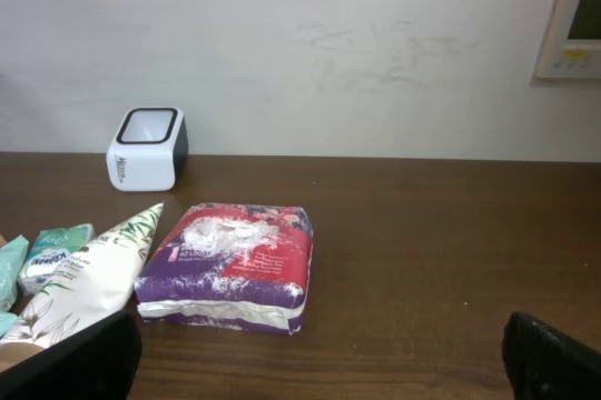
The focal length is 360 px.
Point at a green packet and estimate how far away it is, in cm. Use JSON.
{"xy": [59, 242], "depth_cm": 35.5}
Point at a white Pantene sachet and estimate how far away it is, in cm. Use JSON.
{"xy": [87, 290], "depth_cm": 29.1}
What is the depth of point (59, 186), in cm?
52.3
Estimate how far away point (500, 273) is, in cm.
37.2
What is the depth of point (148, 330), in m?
0.301
